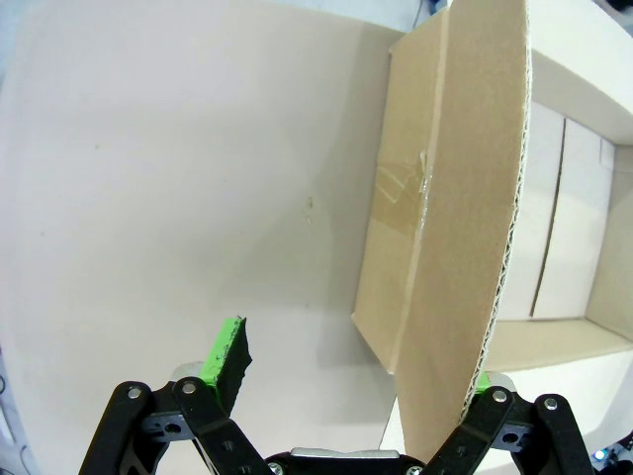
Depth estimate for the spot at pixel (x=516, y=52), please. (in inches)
About 4.0 inches.
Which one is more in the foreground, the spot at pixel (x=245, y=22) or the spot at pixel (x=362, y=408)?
The spot at pixel (x=245, y=22).
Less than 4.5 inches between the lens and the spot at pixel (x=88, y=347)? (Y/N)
N.
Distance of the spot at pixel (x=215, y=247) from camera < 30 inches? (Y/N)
Y.
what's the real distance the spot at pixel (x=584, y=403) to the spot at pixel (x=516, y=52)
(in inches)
About 15.0 inches.
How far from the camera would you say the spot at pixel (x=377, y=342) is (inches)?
About 10.0 inches.
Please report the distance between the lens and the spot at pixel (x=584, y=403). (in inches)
About 11.4 inches.
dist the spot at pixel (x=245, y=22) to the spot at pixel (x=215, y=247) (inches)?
About 7.7 inches.
